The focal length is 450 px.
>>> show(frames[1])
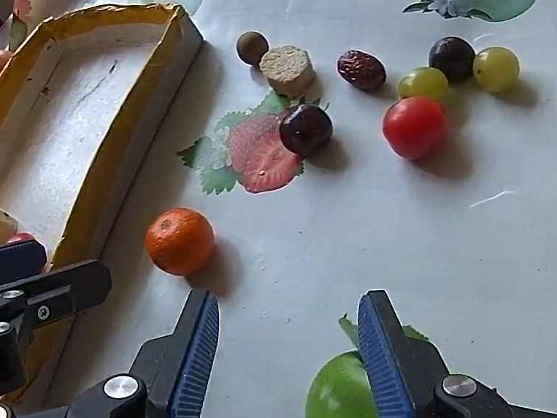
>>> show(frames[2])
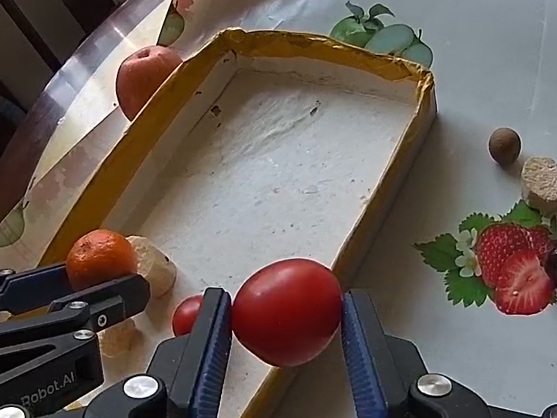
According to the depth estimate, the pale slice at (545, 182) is 231 mm from the camera.
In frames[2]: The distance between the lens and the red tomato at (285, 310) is 116 mm.
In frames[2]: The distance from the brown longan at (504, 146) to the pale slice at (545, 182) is 34 mm.
